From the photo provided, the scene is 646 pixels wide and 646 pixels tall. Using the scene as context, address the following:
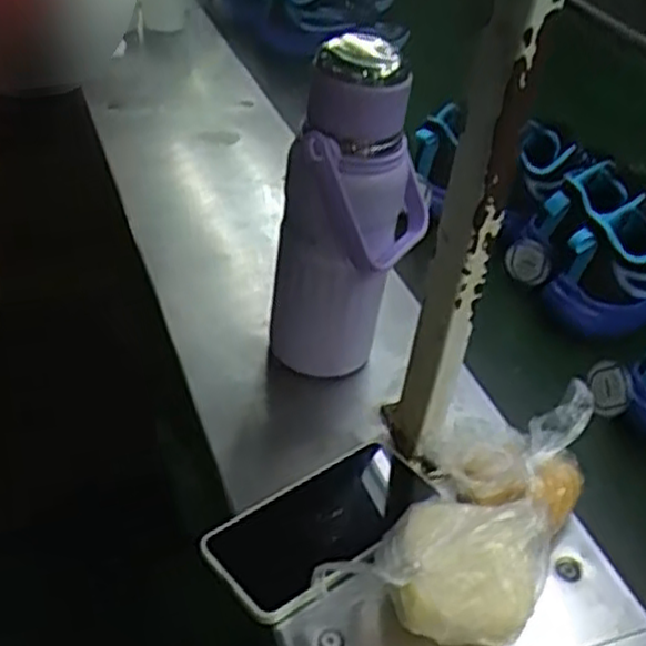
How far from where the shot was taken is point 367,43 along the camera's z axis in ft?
1.849

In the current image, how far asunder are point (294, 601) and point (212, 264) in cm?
39.2

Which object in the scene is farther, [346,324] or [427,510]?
[346,324]

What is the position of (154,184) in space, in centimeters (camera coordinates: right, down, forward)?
(-18.5, -15.2, 93.4)

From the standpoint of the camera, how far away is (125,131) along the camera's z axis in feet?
3.312

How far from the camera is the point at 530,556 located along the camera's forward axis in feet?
1.668

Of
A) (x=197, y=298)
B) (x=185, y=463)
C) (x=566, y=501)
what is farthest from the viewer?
(x=185, y=463)

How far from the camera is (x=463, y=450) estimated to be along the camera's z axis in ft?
1.961

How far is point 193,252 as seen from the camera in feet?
2.813

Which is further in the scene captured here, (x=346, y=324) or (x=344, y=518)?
(x=344, y=518)

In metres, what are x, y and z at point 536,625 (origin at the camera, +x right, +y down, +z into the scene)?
(0.137, 0.193, 0.533)

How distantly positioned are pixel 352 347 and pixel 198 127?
476 mm

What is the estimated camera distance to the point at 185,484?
4.734ft

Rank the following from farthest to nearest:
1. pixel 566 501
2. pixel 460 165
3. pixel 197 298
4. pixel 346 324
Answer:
pixel 197 298 > pixel 346 324 > pixel 566 501 > pixel 460 165

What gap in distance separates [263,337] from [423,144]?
0.327 m

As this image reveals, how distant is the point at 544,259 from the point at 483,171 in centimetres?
39.7

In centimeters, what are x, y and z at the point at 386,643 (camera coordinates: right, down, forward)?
(4.0, 20.3, 53.0)

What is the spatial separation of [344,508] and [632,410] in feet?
0.936

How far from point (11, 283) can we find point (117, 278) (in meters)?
0.163

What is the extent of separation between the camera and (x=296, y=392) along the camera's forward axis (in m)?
0.698

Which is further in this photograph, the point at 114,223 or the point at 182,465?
the point at 182,465

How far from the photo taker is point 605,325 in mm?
839

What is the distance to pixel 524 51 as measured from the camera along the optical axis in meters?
0.451
